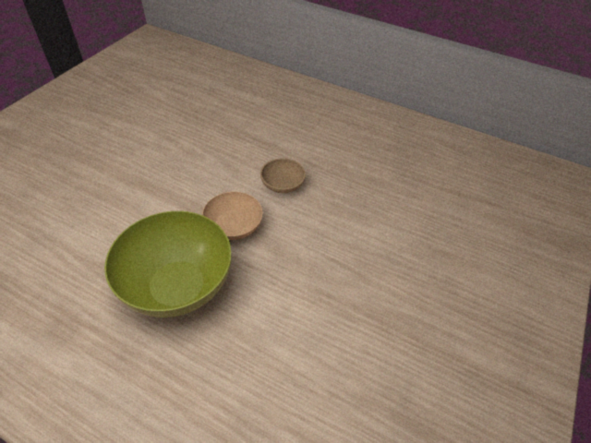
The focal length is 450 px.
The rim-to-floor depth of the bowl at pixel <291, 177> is 2.5 cm.
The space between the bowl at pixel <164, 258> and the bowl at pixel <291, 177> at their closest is 15.5 cm.
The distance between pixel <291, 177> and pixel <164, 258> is 28.9 cm.
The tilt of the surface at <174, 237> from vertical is 39 deg.
